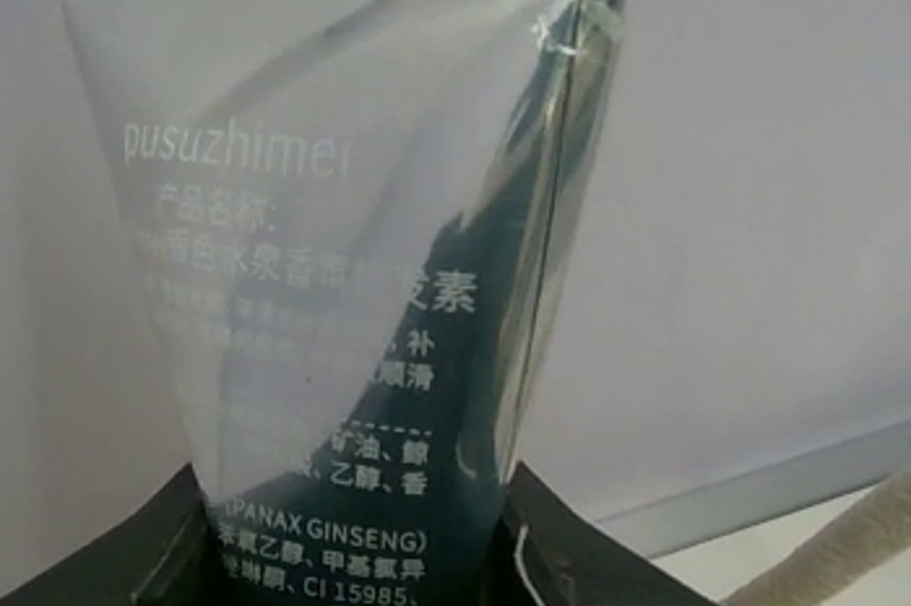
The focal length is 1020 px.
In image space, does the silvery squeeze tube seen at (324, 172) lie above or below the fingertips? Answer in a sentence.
In the picture, the silvery squeeze tube seen at (324, 172) is above the fingertips.

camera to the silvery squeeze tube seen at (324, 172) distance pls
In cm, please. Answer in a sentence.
The depth is 9.2 centimeters.

